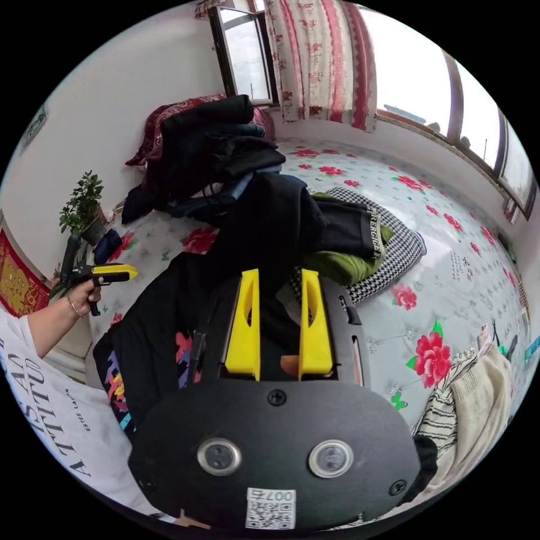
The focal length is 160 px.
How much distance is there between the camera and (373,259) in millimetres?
327

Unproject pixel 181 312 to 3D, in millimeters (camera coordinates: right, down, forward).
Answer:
(-257, 106, 406)

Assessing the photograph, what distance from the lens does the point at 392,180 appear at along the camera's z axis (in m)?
0.87

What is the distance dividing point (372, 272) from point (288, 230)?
23.0 cm

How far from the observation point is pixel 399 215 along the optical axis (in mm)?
637

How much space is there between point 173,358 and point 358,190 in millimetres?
1149

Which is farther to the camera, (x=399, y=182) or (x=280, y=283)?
(x=399, y=182)

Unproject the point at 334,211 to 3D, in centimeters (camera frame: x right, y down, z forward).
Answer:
(18.6, -18.7, 41.5)

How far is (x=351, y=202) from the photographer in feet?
1.51

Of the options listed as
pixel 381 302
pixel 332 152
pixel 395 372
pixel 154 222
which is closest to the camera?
pixel 395 372

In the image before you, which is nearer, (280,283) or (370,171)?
(280,283)

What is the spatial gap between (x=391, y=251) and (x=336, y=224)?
21.0 centimetres

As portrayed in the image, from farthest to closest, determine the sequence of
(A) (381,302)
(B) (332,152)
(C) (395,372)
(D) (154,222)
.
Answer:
(B) (332,152) → (D) (154,222) → (A) (381,302) → (C) (395,372)

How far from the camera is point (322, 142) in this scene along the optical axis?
1.43 m

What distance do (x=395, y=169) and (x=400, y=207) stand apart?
2.786 feet

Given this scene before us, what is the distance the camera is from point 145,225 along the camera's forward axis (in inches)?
33.48

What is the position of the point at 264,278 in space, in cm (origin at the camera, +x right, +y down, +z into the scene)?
(-1.7, 0.7, 41.7)

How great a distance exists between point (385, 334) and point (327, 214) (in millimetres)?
383

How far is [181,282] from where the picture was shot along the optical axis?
0.47 metres

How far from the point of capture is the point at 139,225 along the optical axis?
877 millimetres

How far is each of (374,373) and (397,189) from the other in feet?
3.88

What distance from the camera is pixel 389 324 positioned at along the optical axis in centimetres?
37.0
